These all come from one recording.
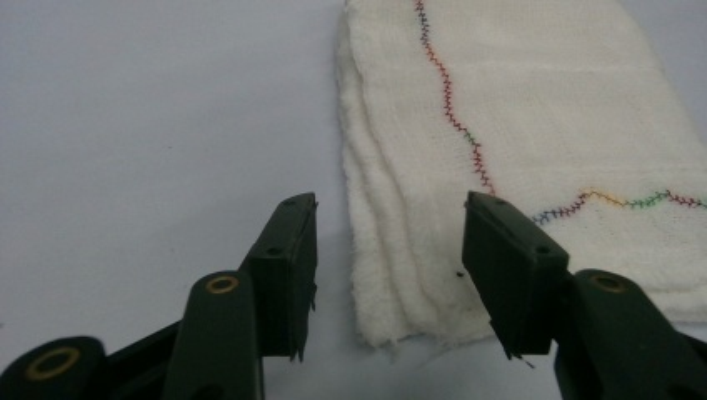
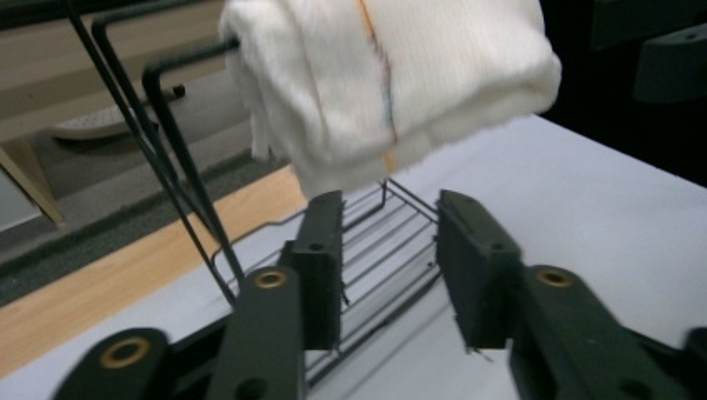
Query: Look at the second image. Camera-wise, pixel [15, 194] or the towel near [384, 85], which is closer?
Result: the towel near [384, 85]
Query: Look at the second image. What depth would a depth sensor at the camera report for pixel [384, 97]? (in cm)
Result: about 12.5 centimeters
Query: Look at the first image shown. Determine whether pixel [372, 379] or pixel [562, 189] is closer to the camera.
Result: pixel [372, 379]
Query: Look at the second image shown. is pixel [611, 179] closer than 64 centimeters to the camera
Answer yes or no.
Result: yes
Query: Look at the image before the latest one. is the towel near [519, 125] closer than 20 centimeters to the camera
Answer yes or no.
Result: yes
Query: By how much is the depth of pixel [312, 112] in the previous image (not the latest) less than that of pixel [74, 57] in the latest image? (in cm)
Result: 89.8 centimeters
